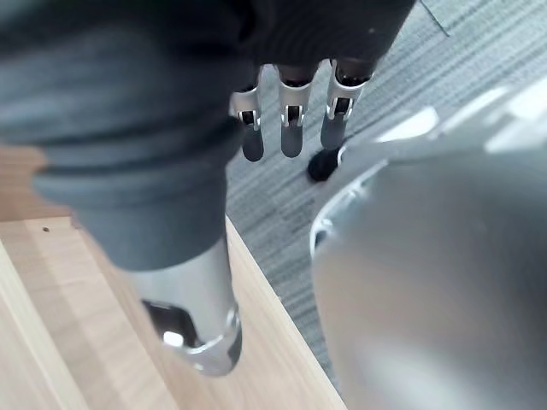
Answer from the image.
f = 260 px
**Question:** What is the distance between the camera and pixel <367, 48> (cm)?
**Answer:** 7.9 cm

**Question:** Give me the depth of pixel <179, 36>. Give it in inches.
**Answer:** 1.8 in

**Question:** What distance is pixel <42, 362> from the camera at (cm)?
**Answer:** 20.3 cm

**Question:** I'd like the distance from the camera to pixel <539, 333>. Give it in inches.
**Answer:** 5.2 in

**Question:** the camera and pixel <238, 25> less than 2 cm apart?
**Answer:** no

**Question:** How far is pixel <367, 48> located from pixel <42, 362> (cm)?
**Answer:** 29.3 cm

